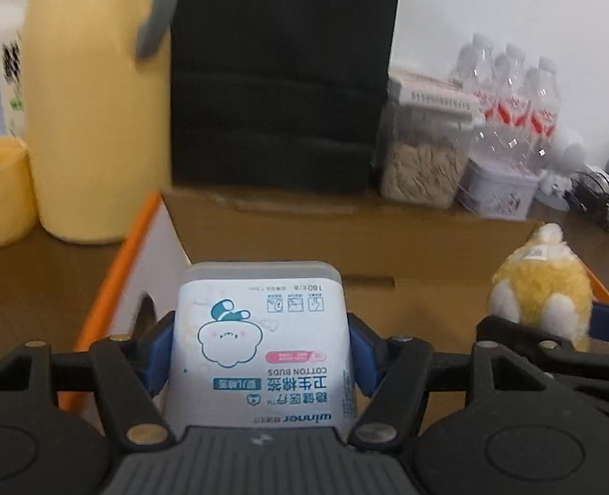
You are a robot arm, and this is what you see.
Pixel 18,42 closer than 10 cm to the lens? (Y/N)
N.
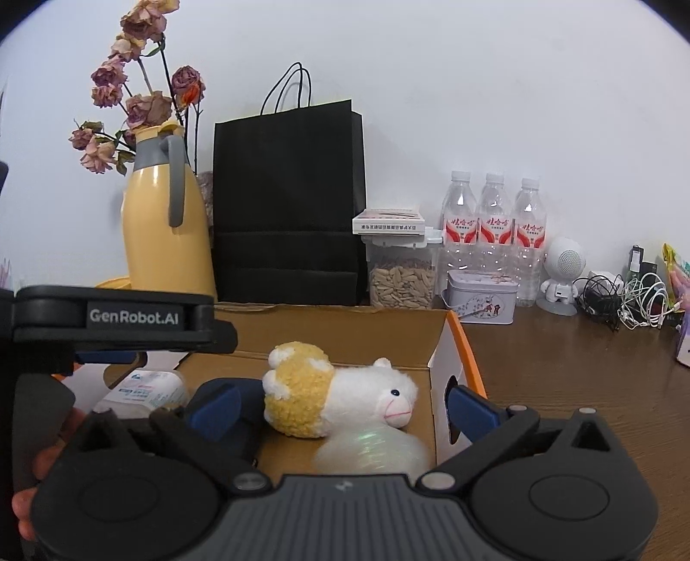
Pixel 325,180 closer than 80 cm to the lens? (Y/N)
Y.
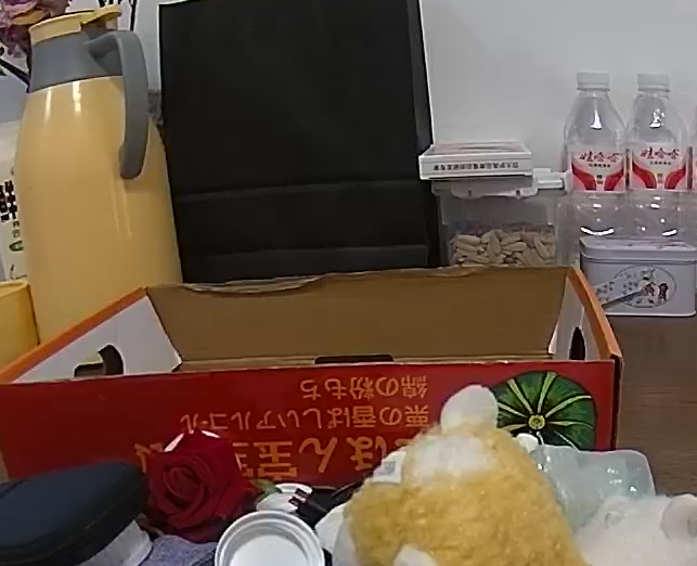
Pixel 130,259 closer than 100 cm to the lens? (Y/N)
Y.
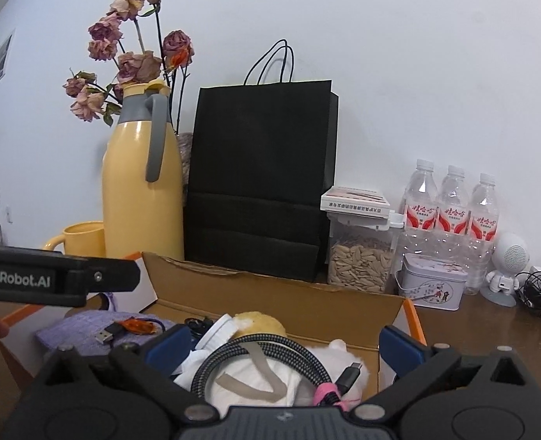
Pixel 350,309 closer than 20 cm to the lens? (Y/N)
N.
